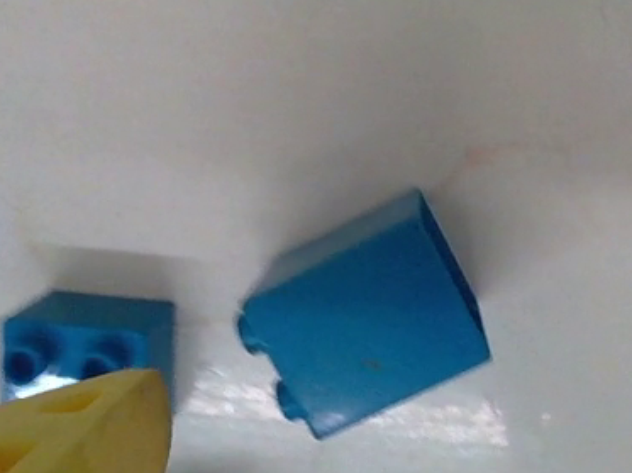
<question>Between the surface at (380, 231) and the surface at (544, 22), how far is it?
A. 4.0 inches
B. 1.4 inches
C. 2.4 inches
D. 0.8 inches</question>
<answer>C</answer>
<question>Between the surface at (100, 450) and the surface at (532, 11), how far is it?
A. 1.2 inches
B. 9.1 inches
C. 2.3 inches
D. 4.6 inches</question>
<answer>D</answer>
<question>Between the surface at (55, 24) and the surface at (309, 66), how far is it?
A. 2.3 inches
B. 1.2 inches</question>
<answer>A</answer>
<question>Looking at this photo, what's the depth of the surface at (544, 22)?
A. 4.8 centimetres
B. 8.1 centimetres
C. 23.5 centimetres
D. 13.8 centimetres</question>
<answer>D</answer>
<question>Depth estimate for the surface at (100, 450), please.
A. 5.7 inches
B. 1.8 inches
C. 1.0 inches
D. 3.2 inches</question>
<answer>D</answer>
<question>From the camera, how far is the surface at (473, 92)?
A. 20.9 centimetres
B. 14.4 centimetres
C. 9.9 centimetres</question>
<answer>B</answer>
